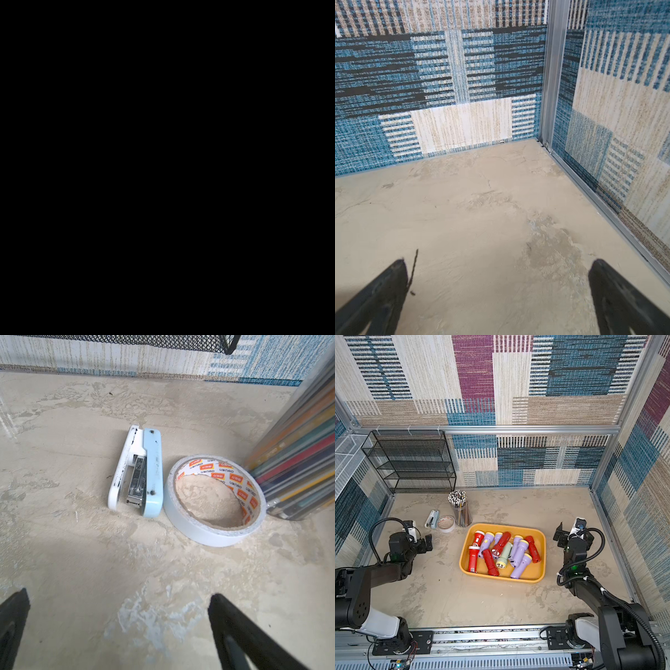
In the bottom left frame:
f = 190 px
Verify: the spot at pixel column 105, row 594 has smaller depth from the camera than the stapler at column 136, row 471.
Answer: yes
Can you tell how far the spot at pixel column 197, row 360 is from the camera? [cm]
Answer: 35.1 cm
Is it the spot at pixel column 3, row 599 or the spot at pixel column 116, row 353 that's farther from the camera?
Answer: the spot at pixel column 116, row 353
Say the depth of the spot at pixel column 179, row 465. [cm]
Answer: 19.9 cm
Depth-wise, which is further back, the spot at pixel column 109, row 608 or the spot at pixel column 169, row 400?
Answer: the spot at pixel column 169, row 400
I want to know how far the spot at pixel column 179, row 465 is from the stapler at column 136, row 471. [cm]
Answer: 4.5 cm
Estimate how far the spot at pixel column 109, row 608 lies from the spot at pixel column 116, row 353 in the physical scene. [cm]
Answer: 36.5 cm
